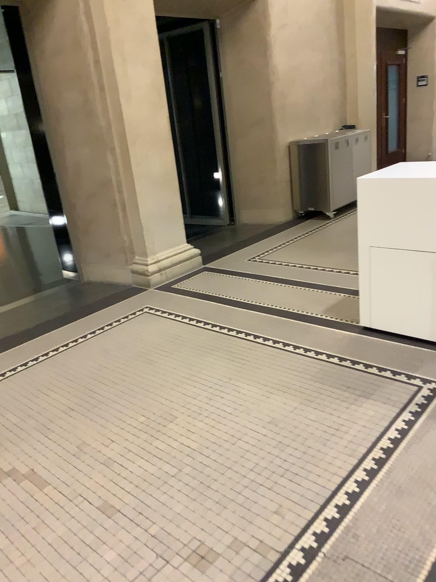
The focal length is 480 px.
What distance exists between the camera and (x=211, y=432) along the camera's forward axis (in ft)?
7.75

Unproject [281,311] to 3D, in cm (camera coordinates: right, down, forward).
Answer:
(49, 20, 365)

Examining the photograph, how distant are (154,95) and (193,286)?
174 centimetres

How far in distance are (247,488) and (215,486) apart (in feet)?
0.44

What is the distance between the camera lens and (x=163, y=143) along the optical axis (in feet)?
14.8

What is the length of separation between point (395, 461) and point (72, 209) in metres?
3.72

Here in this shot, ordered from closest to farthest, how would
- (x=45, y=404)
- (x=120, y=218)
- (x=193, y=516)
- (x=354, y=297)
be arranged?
1. (x=193, y=516)
2. (x=45, y=404)
3. (x=354, y=297)
4. (x=120, y=218)

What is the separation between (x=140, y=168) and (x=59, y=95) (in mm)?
962

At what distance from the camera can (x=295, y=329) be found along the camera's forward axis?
10.9 ft

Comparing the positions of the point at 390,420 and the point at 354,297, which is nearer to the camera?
the point at 390,420

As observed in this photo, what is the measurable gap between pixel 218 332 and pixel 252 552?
1.86 meters

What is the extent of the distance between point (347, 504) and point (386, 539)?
0.18 meters

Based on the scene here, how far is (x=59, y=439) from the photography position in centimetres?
245

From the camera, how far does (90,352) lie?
3.38 metres

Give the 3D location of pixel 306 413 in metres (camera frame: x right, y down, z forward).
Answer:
(0.45, 0.64, 2.41)

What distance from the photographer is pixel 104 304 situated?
13.9ft

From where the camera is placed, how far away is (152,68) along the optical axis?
4238 millimetres

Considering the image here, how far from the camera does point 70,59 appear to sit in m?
4.14

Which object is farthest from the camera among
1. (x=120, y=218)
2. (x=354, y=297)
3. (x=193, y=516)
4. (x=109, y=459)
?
(x=120, y=218)

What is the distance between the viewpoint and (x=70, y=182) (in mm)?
4582

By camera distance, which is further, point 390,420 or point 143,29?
point 143,29

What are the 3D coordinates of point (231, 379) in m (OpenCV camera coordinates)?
(0.08, 0.55, 2.81)

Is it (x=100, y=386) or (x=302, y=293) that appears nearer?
(x=100, y=386)
